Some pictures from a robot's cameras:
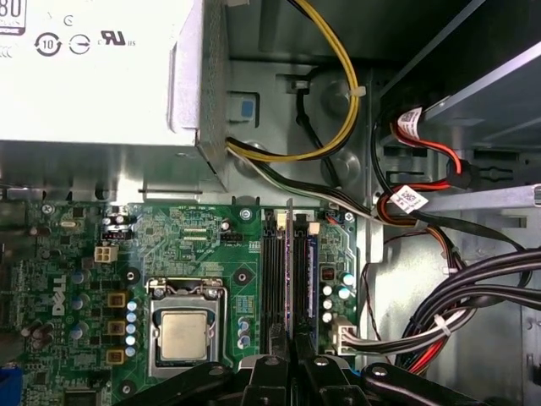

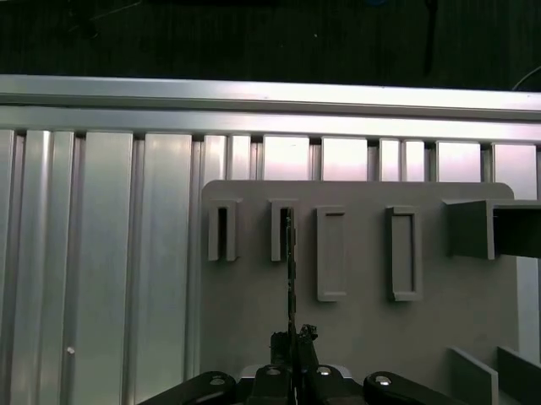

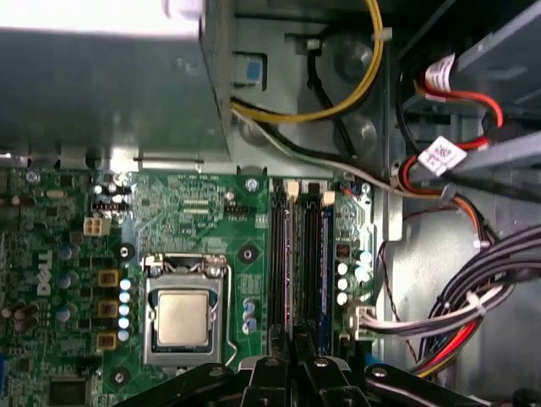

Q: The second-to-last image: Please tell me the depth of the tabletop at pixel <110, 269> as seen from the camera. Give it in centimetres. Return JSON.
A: {"result_cm": 21.8}
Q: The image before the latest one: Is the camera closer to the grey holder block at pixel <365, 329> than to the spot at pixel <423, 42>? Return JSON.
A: {"result": true}
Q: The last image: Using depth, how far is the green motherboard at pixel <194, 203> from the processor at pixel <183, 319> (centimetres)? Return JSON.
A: {"result_cm": 6.9}
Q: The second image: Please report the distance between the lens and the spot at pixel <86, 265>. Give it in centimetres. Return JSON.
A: {"result_cm": 21.8}
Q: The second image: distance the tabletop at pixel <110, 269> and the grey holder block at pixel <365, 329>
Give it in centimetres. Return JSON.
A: {"result_cm": 17.0}
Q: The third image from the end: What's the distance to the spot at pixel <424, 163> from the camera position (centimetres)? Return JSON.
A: {"result_cm": 24.9}
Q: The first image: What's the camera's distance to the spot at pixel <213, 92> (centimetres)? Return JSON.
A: {"result_cm": 12.8}
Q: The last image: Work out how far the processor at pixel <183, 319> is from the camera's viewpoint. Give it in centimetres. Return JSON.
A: {"result_cm": 19.9}
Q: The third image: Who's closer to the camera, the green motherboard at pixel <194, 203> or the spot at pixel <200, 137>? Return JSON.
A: {"result": "spot at pixel <200, 137>"}
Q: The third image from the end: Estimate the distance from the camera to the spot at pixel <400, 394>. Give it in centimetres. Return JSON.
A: {"result_cm": 8.9}
